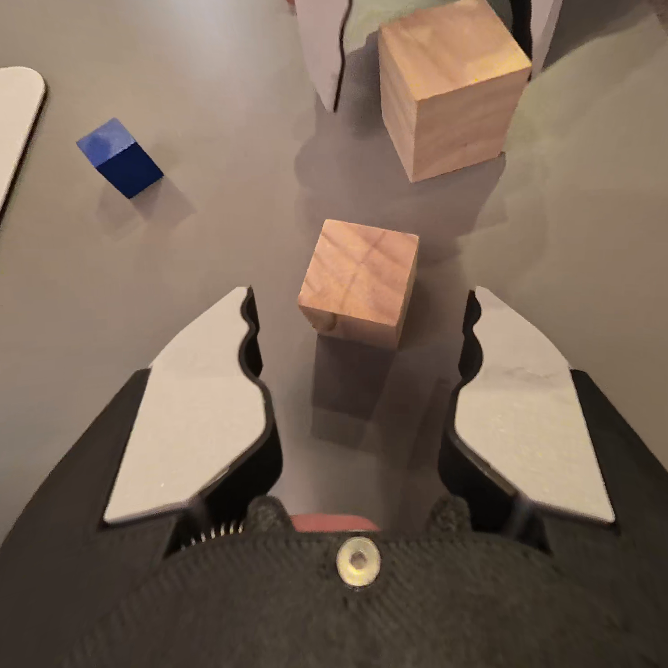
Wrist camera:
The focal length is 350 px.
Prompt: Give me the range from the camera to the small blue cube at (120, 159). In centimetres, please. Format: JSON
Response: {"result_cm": 19.2}

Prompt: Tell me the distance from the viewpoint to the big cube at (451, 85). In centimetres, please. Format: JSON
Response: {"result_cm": 13.7}

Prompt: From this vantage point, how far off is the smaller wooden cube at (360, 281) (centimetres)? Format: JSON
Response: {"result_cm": 13.1}

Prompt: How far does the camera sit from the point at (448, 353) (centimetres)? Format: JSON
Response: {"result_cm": 15.6}

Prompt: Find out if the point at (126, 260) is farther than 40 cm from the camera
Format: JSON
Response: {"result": false}

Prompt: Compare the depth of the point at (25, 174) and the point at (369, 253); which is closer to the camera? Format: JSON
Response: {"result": "point at (369, 253)"}

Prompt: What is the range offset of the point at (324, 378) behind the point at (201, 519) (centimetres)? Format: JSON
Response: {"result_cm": 9.7}

